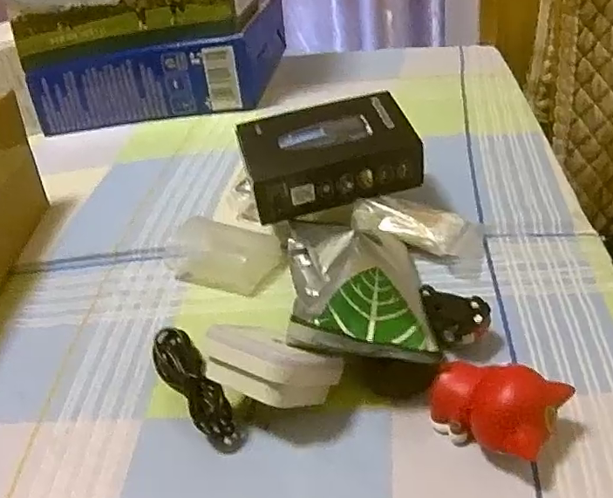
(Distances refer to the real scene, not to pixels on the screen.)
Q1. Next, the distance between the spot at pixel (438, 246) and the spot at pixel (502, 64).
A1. 446 millimetres.

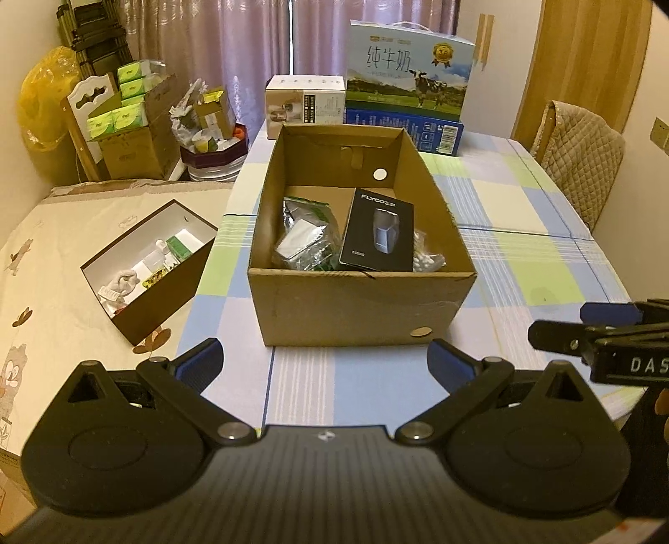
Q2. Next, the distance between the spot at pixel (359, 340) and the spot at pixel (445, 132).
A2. 551 millimetres.

